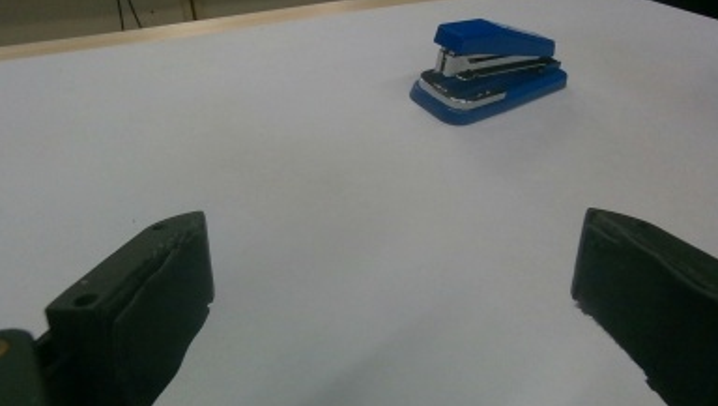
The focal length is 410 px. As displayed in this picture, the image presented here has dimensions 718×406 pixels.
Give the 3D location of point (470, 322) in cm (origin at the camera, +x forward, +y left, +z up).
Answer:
(17.3, -4.7, -5.1)

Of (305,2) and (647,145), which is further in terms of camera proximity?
(305,2)

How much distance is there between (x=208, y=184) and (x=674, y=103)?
363 mm

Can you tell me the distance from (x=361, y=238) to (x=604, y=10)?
19.34 inches

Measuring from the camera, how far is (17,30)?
1101 millimetres

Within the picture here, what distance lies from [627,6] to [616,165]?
0.373m

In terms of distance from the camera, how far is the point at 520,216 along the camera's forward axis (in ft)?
0.733

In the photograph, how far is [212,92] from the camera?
29.9cm

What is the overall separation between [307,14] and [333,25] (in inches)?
4.32

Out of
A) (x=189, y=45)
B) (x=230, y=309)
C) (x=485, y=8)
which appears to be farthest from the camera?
(x=485, y=8)

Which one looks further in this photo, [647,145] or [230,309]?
[647,145]

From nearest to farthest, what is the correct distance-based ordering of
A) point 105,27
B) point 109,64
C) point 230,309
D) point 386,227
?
point 230,309 → point 386,227 → point 109,64 → point 105,27

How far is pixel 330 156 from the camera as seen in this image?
252 mm

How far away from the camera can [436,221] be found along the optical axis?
21.6 centimetres

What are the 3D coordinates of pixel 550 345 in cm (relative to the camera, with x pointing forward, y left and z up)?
(16.8, -7.9, -5.9)

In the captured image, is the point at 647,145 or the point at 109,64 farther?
the point at 109,64

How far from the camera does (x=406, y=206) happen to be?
22.3cm

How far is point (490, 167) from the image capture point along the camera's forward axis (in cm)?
25.4

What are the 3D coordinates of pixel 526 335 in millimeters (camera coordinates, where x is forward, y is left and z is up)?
(170, -70, -55)

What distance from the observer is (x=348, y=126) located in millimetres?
278

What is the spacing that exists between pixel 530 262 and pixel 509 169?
0.075m

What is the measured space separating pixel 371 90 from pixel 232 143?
11.9 cm

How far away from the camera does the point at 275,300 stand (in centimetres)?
17.5
